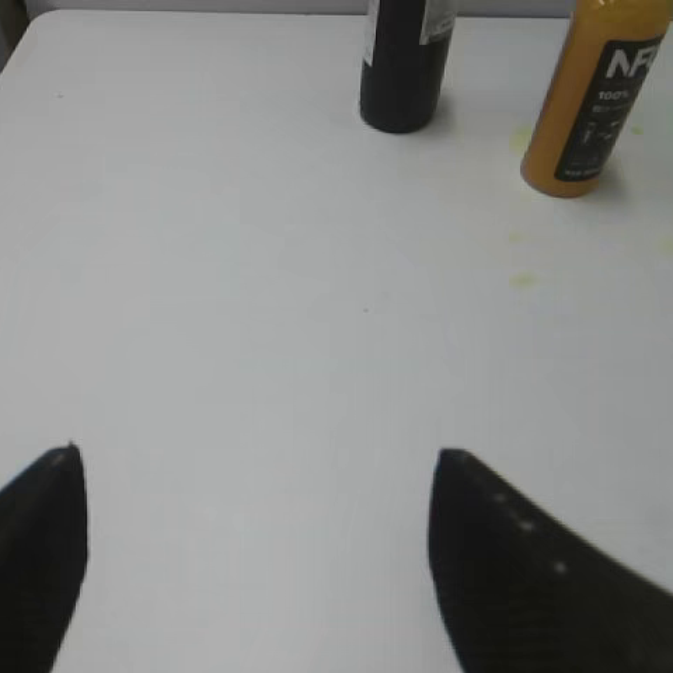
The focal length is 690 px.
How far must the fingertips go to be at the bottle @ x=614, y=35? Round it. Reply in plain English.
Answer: Something like 0.39 m.
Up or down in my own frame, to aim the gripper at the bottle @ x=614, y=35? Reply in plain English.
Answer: Shift up.
